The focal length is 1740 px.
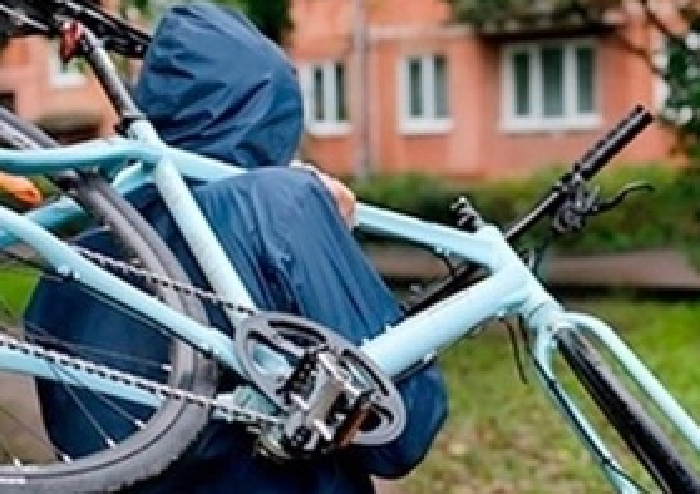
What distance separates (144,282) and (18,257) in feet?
0.70

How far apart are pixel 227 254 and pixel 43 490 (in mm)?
538

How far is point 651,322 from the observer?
17760 mm

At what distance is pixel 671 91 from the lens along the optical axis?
17223mm

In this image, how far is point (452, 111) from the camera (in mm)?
35868

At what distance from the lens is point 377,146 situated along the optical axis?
122ft

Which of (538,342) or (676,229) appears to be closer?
(538,342)

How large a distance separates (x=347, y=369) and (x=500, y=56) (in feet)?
108

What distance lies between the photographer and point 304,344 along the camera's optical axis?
263cm

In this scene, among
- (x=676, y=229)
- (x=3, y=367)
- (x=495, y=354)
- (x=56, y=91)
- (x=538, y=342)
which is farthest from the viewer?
(x=56, y=91)

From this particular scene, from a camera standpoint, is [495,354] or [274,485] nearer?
[274,485]

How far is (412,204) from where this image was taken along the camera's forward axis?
2901 cm

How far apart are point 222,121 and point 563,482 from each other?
8.60 m

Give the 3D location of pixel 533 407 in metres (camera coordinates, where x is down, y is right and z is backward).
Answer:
(1.28, 1.46, -13.89)

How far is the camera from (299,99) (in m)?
2.93

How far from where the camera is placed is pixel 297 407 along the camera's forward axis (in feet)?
8.44

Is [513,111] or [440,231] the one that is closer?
[440,231]

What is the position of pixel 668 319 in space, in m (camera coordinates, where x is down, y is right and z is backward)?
(0.73, 3.22, -17.52)

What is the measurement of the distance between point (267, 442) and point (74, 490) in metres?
0.32

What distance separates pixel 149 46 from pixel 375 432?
814 mm

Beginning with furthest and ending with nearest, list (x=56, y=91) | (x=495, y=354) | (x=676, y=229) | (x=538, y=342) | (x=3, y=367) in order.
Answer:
1. (x=56, y=91)
2. (x=676, y=229)
3. (x=495, y=354)
4. (x=538, y=342)
5. (x=3, y=367)

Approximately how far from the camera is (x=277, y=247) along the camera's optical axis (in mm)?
2743

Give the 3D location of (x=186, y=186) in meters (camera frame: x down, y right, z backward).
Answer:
(-0.10, -0.27, -2.85)
